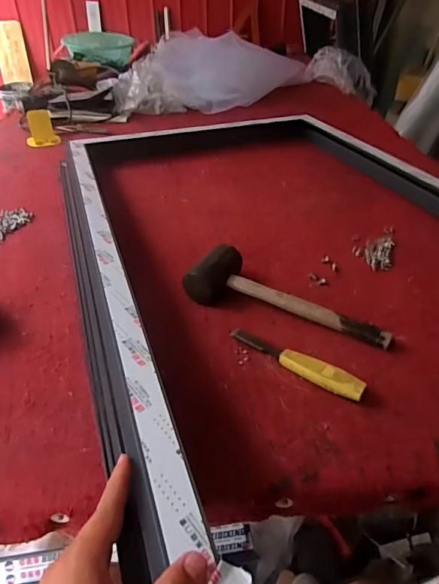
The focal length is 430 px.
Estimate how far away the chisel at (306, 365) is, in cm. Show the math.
Edge pixels: (230, 335), (363, 392)
True size ≈ 19.0 cm
Size in pixels = √((363 - 230)² + (392 - 335)²) = 145 px
Depth = focal length · true size / size in pixels = 430 · 19.0 / 145 = 56.3 cm
